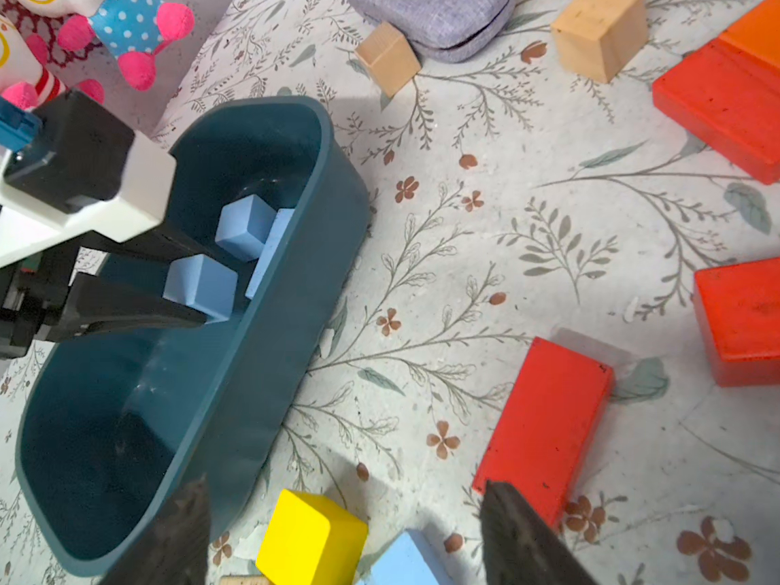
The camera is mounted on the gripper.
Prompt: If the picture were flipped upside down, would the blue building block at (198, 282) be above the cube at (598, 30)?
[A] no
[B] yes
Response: B

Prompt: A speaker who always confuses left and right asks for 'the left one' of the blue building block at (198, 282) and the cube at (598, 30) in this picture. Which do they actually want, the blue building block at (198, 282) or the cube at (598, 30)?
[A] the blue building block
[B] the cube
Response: B

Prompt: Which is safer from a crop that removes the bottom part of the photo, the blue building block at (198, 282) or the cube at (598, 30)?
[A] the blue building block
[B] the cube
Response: B

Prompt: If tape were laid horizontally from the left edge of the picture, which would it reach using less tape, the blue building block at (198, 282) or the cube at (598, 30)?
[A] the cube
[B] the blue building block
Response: B

